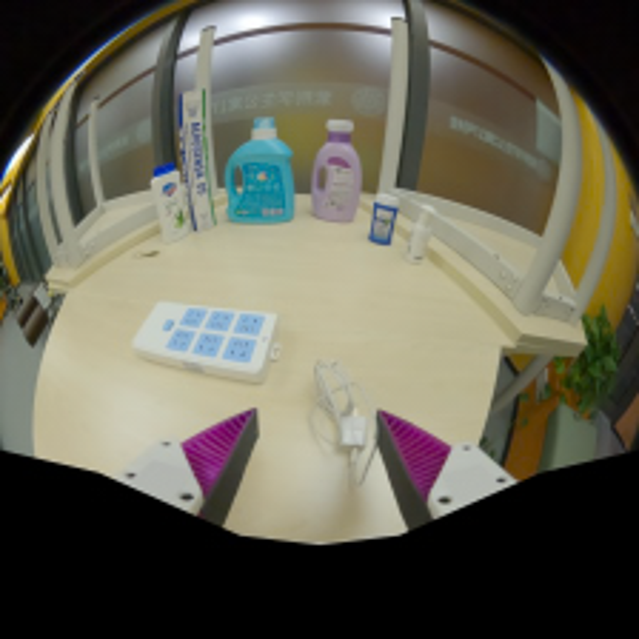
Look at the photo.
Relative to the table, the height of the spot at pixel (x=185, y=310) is twenty-nine millimetres.
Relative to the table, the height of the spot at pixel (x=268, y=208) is forty-four millimetres.
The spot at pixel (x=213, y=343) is twenty-nine millimetres above the table.
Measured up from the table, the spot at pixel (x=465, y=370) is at zero millimetres.
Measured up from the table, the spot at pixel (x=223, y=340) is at twenty-nine millimetres.
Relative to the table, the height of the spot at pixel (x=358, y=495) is zero millimetres.
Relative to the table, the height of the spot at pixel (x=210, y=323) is twenty-nine millimetres.
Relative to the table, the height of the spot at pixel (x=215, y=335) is thirty millimetres.
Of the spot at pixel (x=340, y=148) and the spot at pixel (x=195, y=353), the spot at pixel (x=340, y=148) is higher.
